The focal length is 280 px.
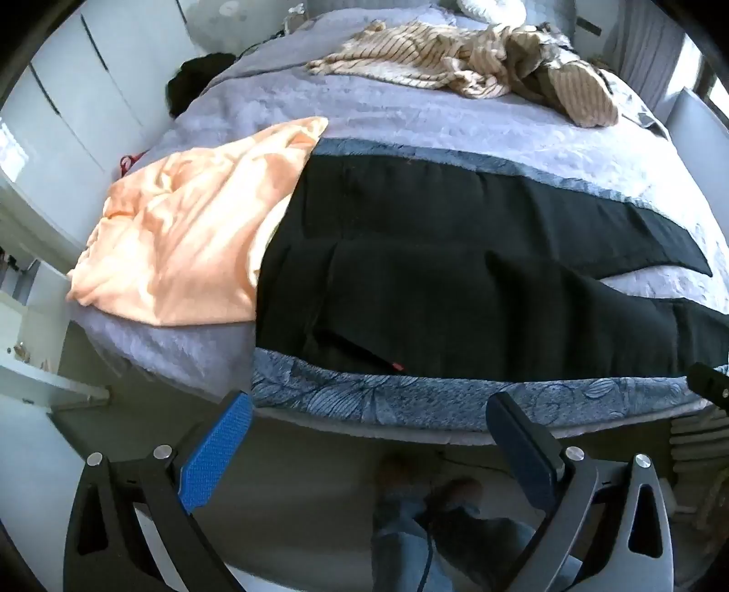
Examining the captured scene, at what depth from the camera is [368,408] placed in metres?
0.231

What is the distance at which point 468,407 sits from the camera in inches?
8.85

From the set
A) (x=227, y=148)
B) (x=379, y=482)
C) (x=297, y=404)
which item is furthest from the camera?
(x=379, y=482)

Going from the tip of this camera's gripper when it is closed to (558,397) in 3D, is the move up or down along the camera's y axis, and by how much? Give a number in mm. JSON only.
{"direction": "down", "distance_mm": 49}

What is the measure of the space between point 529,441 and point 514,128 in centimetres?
54.8

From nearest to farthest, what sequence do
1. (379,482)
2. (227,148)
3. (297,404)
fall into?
(297,404)
(227,148)
(379,482)

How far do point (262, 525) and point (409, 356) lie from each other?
98.5cm

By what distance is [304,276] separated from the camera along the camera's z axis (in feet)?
0.898

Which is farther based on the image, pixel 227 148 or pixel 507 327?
pixel 227 148

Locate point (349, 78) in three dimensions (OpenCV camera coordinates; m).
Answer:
(-0.043, -0.549, 0.498)

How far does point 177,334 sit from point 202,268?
0.086 m

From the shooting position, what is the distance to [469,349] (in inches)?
9.43

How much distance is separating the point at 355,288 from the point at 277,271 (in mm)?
86

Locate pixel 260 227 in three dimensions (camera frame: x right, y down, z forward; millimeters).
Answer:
(-128, -100, 308)

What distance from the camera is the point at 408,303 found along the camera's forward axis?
10.25 inches

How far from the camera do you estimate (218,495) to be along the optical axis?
78.7 cm

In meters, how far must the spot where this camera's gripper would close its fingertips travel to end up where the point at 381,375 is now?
0.106

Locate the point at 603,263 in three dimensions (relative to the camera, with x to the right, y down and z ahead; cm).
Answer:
(31.1, -6.2, 27.1)

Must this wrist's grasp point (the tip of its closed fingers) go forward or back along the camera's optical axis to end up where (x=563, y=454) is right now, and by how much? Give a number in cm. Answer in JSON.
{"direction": "back", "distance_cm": 6.7}

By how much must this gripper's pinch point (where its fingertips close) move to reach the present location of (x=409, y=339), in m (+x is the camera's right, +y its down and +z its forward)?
(0.037, -0.009, 0.115)

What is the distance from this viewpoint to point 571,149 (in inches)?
14.72

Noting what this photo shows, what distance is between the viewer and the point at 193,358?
27.8cm

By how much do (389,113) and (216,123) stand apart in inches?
15.35

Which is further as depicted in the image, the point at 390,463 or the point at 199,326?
the point at 390,463

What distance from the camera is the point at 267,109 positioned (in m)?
0.461

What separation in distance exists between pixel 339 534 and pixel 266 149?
1.081 m
